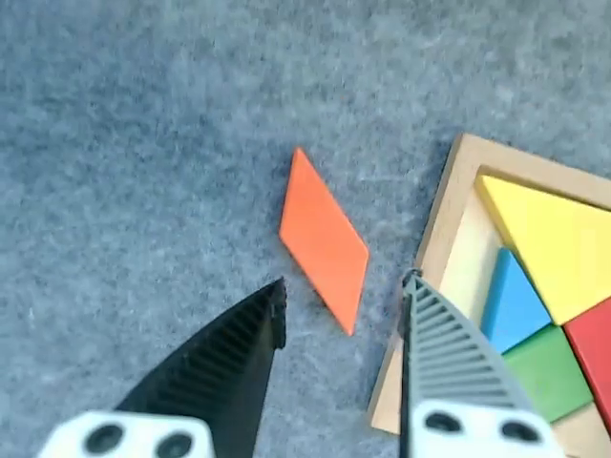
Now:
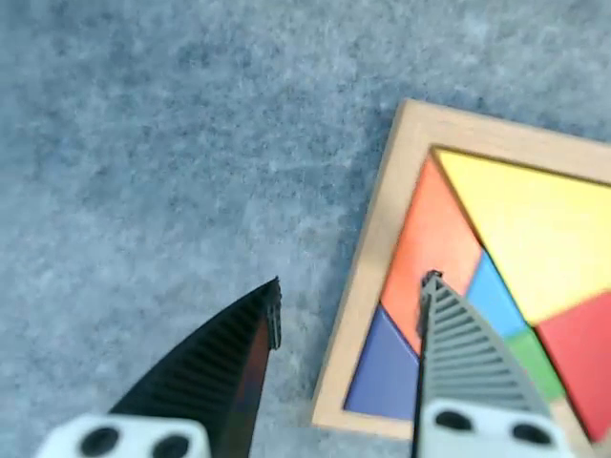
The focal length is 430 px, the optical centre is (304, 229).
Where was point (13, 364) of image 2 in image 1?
[96, 347]
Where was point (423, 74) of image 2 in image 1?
[471, 122]
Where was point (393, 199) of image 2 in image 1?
[453, 205]
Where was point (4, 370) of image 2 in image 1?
[84, 355]
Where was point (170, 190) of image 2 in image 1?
[279, 190]
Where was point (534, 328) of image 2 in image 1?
[561, 326]
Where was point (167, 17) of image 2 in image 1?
[302, 65]
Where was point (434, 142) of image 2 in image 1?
[483, 164]
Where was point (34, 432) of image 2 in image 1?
hidden
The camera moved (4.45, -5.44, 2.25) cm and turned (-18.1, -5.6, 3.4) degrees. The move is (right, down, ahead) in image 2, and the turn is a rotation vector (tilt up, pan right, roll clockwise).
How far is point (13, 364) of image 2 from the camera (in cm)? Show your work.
In image 1: (96, 347)
Lens distortion: small
Corrected for the turn = (96, 347) rotated by (18.1, 5.6, -3.4) degrees = (155, 216)
Shift in y = 216 - 364 = -148 px
Pixels from centre = 216 - 229 = -13 px
Depth = (focal length × move down - pixels from centre × move ahead) / shift = (430 × (-5.44) - (-13) × 2.25) / (-148) = (-2339.2 - (-29.25)) / (-148) = -2309.95 / (-148) = 15.6 cm
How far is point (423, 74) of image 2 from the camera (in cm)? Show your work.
In image 1: (471, 122)
Lens distortion: small
Corrected for the turn = (471, 122) rotated by (18.1, 5.6, -3.4) degrees = (540, -65)
Shift in y = -65 - 74 = -139 px
Pixels from centre = -65 - 229 = -294 px
Depth = (focal length × move down - pixels from centre × move ahead) / shift = (430 × (-5.44) - (-294) × 2.25) / (-139) = (-2339.2 - (-661.5)) / (-139) = -1677.7 / (-139) = 12.1 cm
